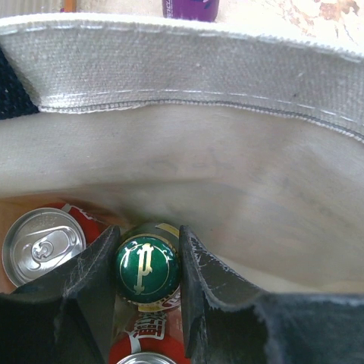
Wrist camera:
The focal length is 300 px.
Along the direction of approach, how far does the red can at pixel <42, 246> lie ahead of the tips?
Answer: 1.7 centimetres more.
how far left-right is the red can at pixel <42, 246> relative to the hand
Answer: Should be 7.1 centimetres to the left.
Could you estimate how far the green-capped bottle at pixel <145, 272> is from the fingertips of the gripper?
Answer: Approximately 4.0 centimetres.
